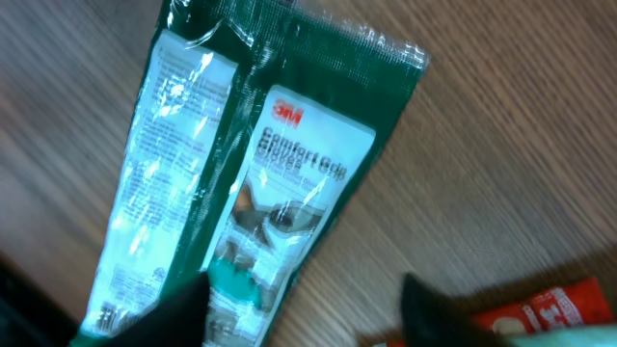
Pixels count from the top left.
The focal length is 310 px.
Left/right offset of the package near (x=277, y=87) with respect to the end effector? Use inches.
The arm's lateral step to align the jaws with the package near (x=277, y=87) is 0.6 inches to the left.

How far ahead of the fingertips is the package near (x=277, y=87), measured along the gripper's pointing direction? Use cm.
Looking down the gripper's axis, the fingertips are behind the package near (x=277, y=87) by 10.6 centimeters.

